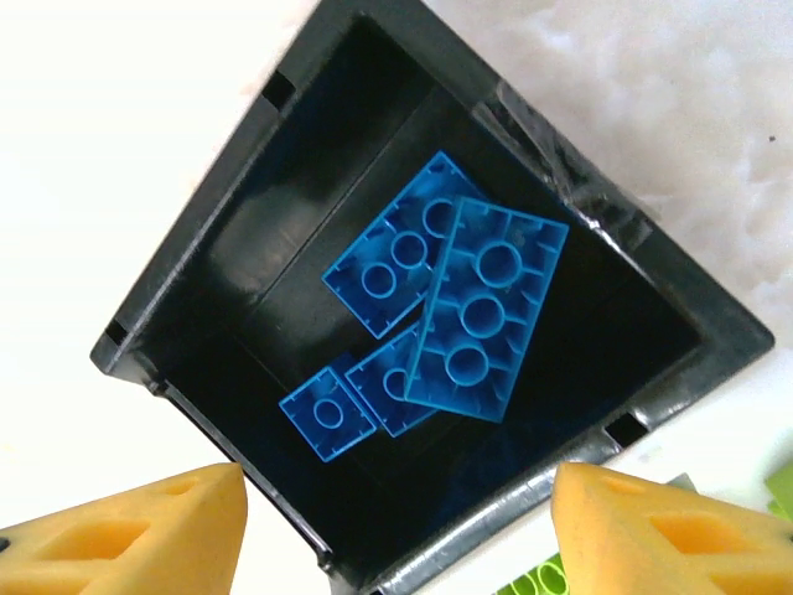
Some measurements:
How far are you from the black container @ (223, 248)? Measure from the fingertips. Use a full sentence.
From the fingertips, the distance to the black container comes to 9.0 cm.
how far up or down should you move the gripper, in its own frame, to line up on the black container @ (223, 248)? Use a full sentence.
The gripper's vertical error to the black container @ (223, 248), expressed in its own frame, is 2.4 cm up.
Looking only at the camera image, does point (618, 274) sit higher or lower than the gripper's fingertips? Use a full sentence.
Point (618, 274) is higher in the camera image.
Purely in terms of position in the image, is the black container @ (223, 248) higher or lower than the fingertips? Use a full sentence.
The black container @ (223, 248) is higher in the image.
